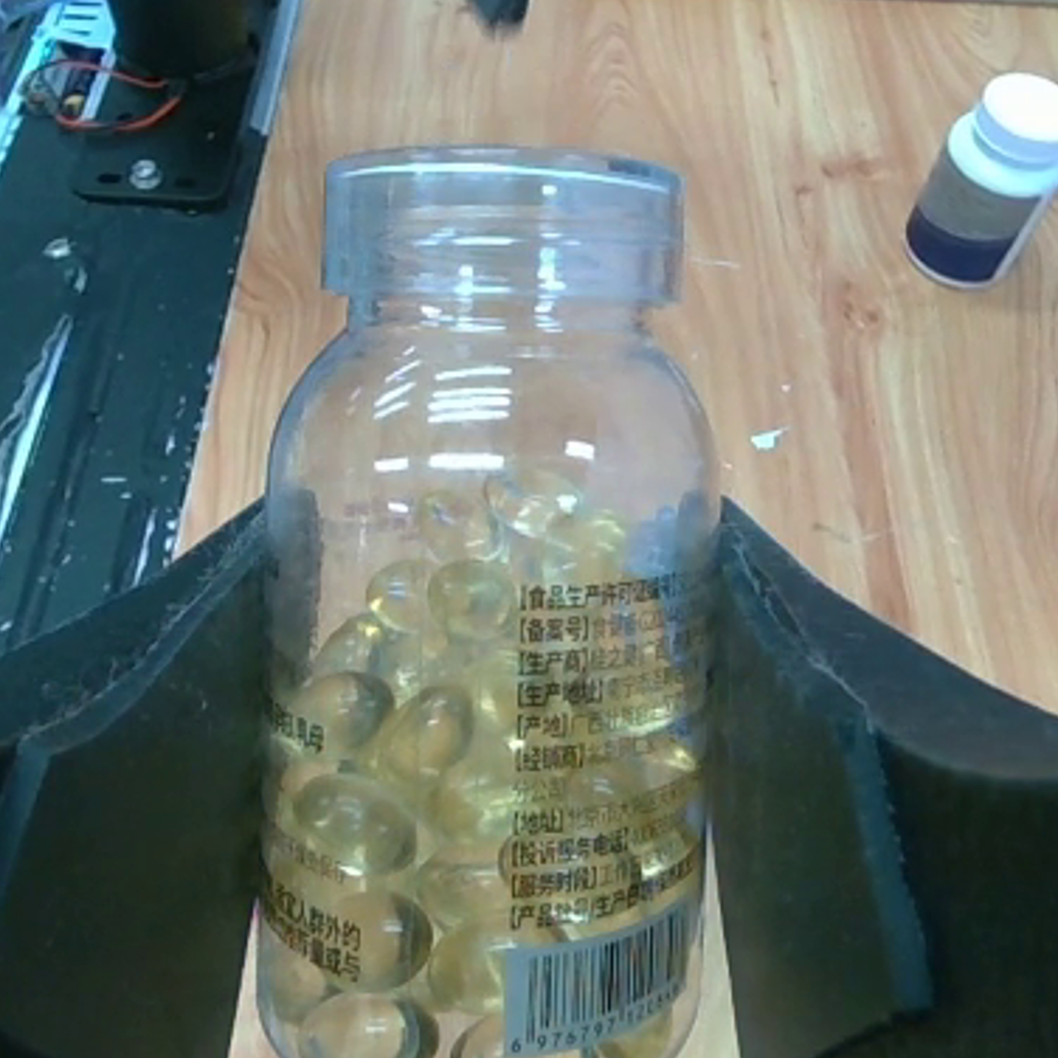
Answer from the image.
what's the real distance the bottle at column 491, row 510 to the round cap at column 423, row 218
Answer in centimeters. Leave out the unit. 2.8
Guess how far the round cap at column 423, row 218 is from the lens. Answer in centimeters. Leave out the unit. 10.3
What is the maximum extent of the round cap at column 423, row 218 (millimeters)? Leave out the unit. 36
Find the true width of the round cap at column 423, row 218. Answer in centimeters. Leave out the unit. 1.4
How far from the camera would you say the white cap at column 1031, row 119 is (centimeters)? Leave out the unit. 43.0
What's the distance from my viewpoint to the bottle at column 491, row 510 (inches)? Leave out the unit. 4.0
